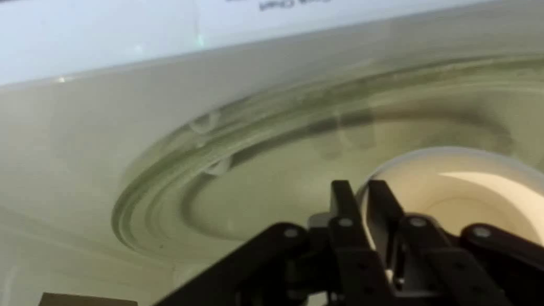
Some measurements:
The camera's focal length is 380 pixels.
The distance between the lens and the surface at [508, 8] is 10.1 cm.
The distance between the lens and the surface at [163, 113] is 12.4 cm.
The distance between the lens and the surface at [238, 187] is 17.3 cm.
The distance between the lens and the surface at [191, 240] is 24.3 cm.
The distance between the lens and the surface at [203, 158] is 13.6 cm.
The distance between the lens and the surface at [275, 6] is 10.5 cm.
